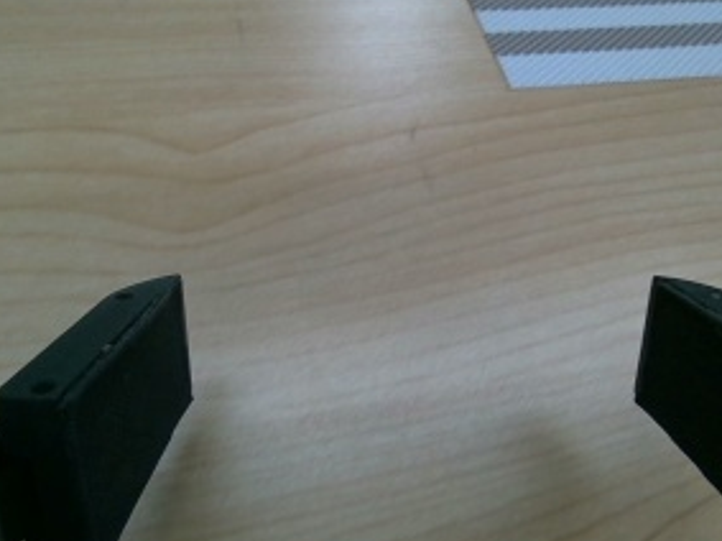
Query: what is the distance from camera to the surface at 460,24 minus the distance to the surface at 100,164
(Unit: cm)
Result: 4.0
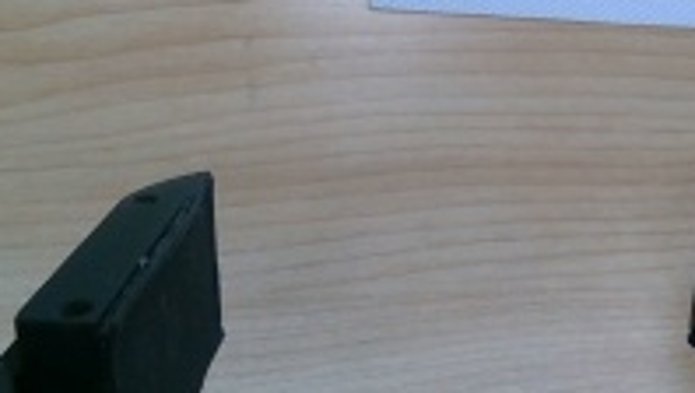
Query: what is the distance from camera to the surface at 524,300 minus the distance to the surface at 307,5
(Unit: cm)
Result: -4.2
